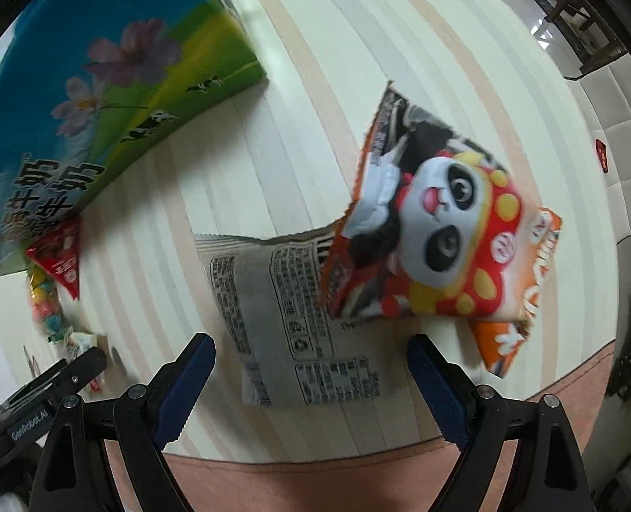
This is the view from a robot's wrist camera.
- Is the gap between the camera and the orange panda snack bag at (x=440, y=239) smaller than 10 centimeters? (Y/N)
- Y
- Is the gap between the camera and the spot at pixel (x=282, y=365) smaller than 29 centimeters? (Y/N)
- Y
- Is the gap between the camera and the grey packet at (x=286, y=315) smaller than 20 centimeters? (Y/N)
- Y
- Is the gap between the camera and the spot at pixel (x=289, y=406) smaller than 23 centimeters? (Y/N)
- Y
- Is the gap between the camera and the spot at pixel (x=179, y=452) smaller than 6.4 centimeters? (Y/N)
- N
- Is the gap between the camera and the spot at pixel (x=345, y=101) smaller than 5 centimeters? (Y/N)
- N
